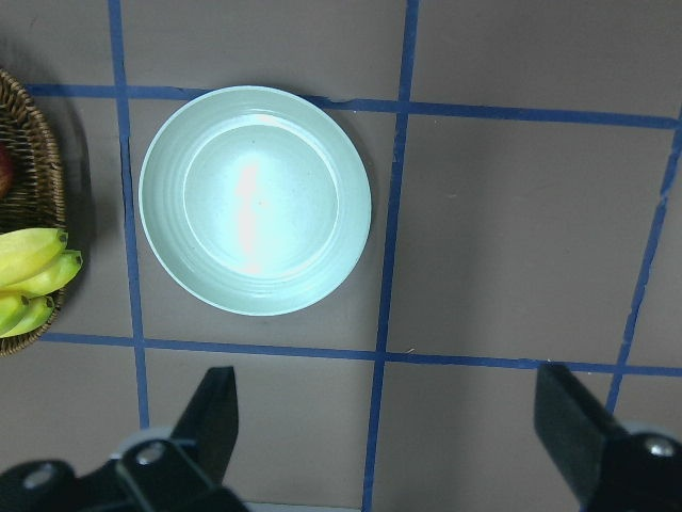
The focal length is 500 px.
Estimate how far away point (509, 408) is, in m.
0.507
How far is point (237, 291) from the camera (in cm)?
44.9
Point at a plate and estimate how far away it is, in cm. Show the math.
Pixel: (257, 200)
Endpoints: (139, 201), (370, 201)
Apparent size = 370 - 139 = 231 px
True size ≈ 19.3 cm
Distance from the camera = focal length × true size / apparent size = 500 × 19.3 / 231 = 41.8 cm
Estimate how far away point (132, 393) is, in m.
0.504
